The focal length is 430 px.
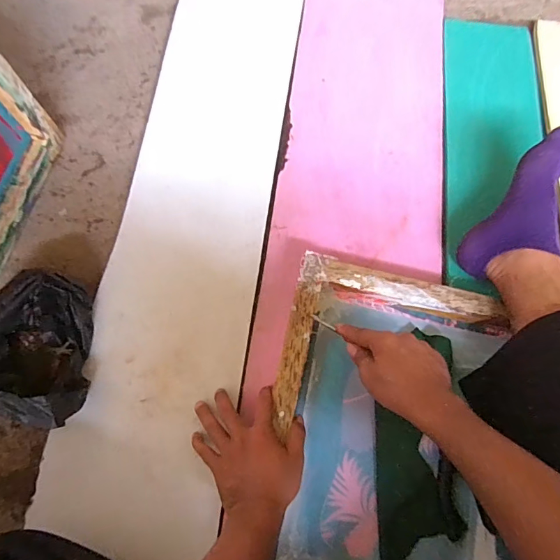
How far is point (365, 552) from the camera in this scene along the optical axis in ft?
1.720

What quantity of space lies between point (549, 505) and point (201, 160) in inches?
25.21

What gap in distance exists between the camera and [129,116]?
76.0 cm

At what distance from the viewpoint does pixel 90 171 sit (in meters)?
0.726

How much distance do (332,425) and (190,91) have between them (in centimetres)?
60.8

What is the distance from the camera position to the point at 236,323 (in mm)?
634

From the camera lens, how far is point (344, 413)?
587mm

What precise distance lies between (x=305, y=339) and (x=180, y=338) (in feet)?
0.614

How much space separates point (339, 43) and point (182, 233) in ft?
1.521

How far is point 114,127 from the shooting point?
0.754 metres

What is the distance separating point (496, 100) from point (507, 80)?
5.4cm

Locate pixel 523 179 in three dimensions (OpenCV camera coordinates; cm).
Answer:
(34.4, -14.2, 62.0)

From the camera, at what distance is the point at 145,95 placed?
0.775 metres

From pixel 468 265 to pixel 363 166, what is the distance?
0.233 m

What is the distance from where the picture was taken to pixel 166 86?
0.764m

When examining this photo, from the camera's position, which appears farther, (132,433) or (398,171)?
(398,171)

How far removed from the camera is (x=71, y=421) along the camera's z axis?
0.564 meters

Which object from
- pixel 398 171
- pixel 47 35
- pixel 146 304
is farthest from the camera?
pixel 47 35

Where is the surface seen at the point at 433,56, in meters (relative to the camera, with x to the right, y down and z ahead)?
(0.278, -0.406, 0.796)

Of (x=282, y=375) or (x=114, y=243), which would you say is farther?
(x=114, y=243)

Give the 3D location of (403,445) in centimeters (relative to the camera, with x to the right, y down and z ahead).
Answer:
(16.1, 21.6, 56.4)

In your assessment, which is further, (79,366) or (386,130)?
(386,130)

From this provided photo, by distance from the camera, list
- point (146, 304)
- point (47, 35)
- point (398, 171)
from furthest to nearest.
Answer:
point (47, 35) → point (398, 171) → point (146, 304)
